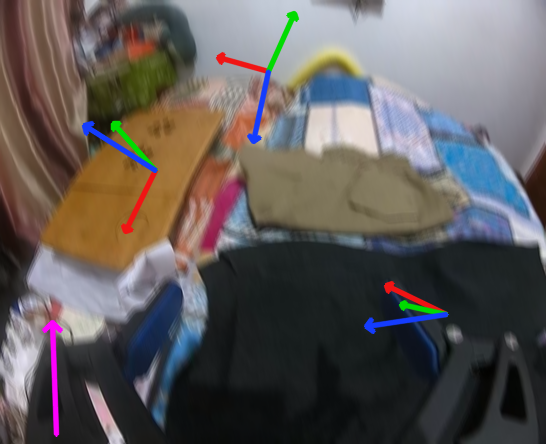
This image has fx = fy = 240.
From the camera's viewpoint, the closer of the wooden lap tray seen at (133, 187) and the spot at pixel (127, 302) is the spot at pixel (127, 302).
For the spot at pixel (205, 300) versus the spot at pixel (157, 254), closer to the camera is the spot at pixel (205, 300).
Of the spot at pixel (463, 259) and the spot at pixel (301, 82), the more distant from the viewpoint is the spot at pixel (301, 82).
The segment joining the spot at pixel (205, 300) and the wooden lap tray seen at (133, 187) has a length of 322 millimetres.
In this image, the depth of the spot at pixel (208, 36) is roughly 1076 millimetres.
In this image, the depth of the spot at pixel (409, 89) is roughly 1175 millimetres.
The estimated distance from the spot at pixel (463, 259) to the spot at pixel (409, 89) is 1451 millimetres.
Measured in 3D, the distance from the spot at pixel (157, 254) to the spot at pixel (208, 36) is 1424 millimetres.
